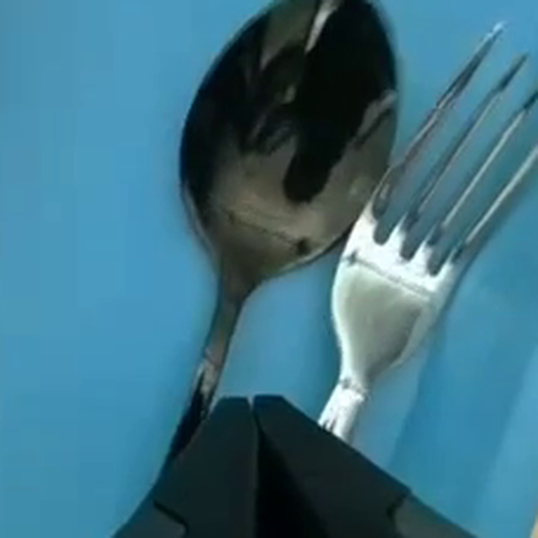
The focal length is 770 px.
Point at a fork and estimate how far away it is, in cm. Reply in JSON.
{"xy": [404, 260], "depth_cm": 15.0}
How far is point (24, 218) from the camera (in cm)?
15.2
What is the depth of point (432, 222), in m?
0.154
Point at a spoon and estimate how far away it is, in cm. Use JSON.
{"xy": [289, 138], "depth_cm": 14.2}
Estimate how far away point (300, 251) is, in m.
0.147
